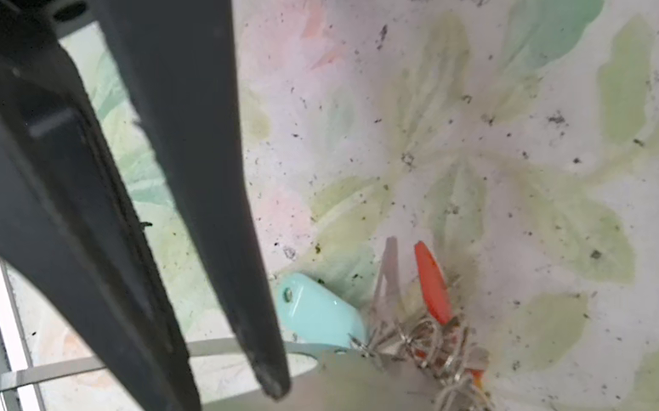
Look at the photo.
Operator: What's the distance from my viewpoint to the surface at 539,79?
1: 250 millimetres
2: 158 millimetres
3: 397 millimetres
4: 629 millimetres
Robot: 1
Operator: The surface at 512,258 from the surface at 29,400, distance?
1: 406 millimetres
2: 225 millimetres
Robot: 2
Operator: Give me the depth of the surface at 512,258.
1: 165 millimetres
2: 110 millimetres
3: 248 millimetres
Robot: 3
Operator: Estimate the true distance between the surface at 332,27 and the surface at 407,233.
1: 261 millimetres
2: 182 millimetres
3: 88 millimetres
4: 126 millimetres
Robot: 3
